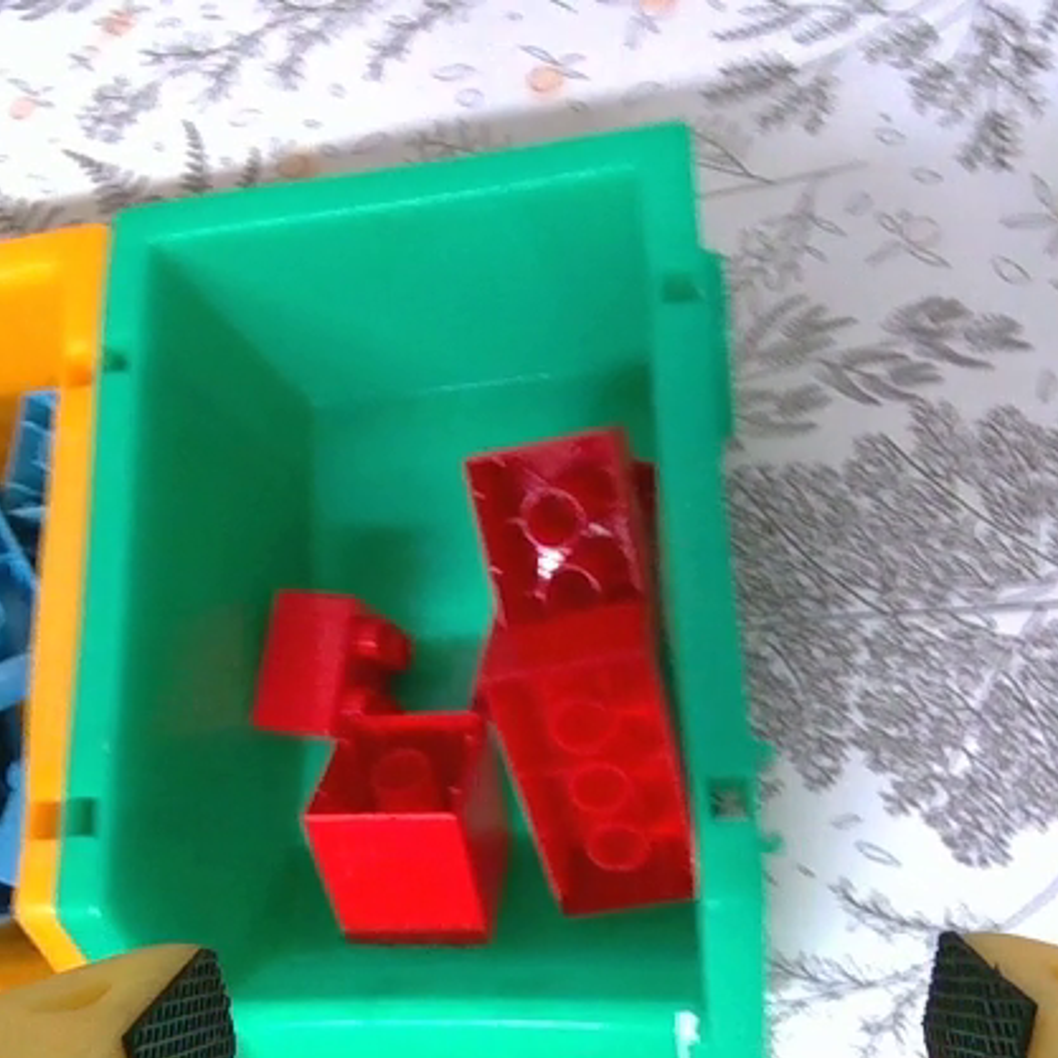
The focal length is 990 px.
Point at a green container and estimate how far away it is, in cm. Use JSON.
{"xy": [331, 341], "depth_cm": 23.3}
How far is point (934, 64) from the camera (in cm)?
26.0
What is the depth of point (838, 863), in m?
0.221
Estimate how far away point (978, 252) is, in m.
0.246
